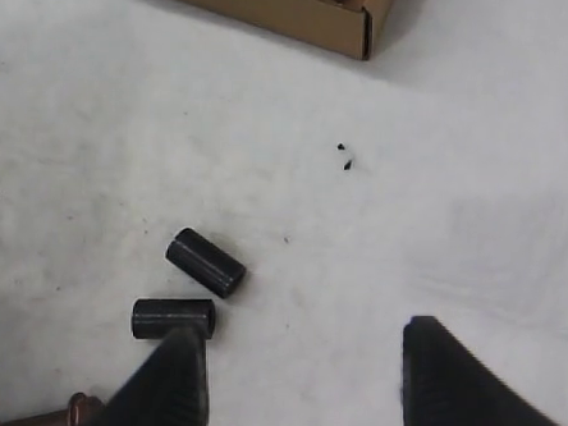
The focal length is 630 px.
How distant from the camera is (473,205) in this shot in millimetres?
288

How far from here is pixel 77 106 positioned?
1.027ft

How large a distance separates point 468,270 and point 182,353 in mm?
206

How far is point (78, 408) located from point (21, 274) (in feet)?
0.225

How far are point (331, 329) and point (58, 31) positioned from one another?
0.666 feet

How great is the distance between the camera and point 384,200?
292 mm

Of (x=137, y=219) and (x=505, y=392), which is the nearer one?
(x=505, y=392)

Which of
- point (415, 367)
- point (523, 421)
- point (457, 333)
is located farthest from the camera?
point (457, 333)

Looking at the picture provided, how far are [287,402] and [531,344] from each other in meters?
0.110

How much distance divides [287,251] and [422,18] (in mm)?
133

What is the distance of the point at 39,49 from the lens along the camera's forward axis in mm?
320

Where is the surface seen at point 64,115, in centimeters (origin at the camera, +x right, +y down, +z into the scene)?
(-10.9, -4.8, 31.3)

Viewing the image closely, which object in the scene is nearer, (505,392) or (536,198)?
(505,392)

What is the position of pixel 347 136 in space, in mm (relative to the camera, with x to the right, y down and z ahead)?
(31, -37, 299)

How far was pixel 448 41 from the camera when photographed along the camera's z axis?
0.303m

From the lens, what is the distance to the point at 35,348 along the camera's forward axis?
29.5 centimetres

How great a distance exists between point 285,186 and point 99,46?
4.74 inches

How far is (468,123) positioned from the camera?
29.5 cm

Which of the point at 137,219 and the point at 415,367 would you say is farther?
the point at 137,219

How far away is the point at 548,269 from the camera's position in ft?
0.921

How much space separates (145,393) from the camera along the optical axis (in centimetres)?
9.2

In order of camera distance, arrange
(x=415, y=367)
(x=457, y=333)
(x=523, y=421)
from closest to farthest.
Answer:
(x=523, y=421), (x=415, y=367), (x=457, y=333)

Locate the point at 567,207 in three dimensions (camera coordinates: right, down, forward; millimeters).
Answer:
(129, -2, 285)
